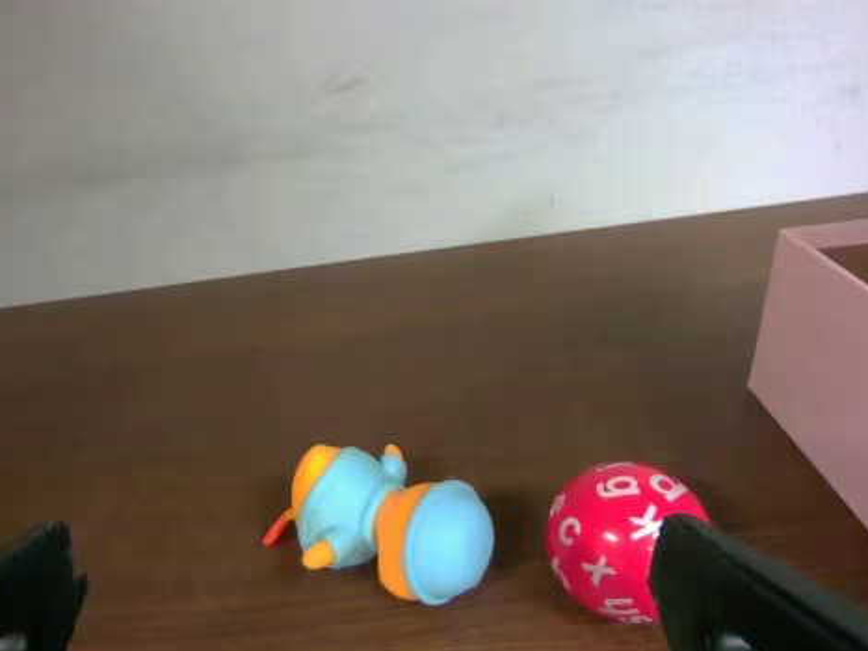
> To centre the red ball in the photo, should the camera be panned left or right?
right
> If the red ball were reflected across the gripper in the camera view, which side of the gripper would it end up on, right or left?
left
